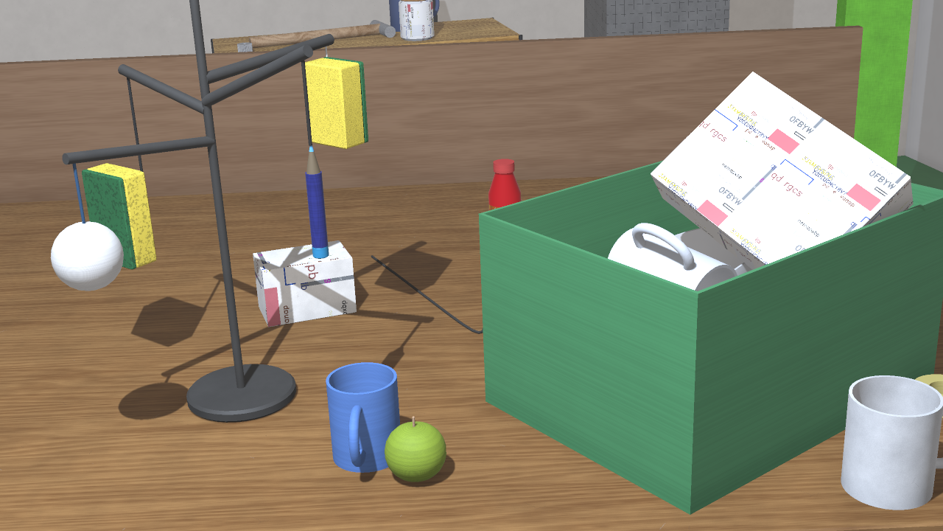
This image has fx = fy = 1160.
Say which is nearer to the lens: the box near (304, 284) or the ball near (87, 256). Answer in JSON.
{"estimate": "ball"}

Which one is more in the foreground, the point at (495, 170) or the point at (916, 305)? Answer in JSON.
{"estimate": "point at (916, 305)"}

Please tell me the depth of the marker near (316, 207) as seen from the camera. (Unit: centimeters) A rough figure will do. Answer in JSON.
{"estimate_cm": 114}

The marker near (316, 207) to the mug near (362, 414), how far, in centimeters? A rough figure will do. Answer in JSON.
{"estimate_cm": 21}

